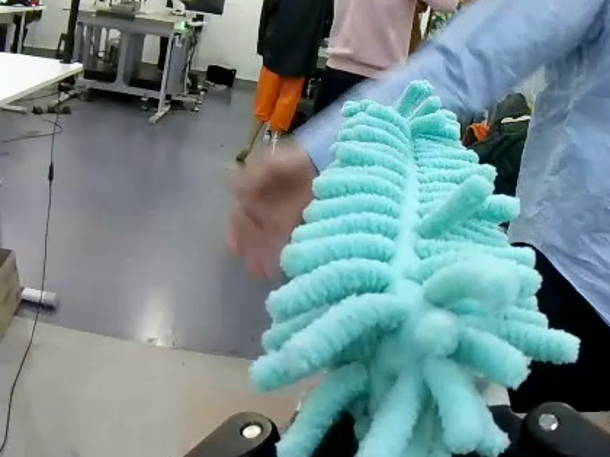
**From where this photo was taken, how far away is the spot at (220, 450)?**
approximately 3.8 in

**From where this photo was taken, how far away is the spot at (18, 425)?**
approximately 50.7 in

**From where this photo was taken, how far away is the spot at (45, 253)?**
approximately 85.3 in

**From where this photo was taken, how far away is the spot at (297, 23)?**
approximately 127.7 in

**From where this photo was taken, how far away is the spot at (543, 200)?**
approximately 25.6 in

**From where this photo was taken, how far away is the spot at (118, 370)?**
approximately 63.4 in

